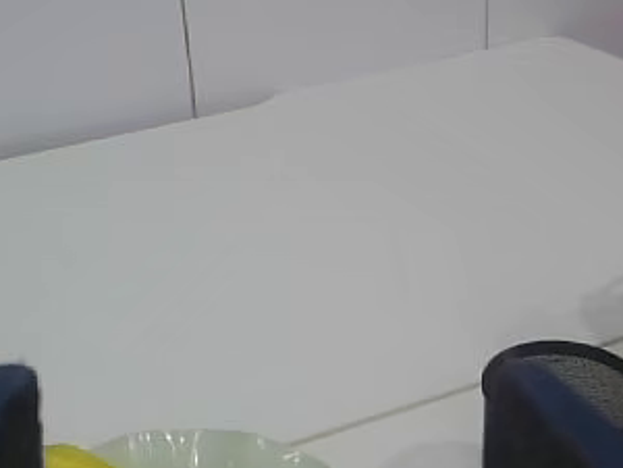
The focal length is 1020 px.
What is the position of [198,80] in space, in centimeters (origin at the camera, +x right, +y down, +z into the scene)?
(-12.9, -17.5, 115.1)

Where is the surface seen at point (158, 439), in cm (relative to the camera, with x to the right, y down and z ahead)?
(-8.8, 11.8, 59.3)

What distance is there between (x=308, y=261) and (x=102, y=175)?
27.9 cm

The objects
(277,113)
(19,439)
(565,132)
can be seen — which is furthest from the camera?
(277,113)

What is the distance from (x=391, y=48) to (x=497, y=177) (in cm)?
32.5

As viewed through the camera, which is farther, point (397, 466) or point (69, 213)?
point (69, 213)

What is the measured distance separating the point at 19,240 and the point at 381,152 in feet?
1.206

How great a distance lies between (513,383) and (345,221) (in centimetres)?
80.2

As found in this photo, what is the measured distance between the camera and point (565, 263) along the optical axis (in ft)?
2.745

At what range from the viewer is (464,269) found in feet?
2.736

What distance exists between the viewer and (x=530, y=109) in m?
1.111

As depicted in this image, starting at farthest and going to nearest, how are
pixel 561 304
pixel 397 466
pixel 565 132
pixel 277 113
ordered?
pixel 277 113, pixel 565 132, pixel 561 304, pixel 397 466

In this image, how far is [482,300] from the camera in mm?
794

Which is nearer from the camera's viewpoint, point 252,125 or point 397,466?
point 397,466

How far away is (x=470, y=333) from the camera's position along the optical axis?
758 millimetres

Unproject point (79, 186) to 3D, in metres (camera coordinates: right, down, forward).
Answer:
(-0.231, -0.047, 1.007)

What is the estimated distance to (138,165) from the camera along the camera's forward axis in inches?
41.09

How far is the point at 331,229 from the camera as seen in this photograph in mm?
901

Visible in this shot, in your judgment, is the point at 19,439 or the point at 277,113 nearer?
the point at 19,439

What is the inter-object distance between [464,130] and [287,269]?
32.3 cm

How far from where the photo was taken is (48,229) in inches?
36.50

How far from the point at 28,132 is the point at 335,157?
0.342 m

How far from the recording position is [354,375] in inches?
28.33
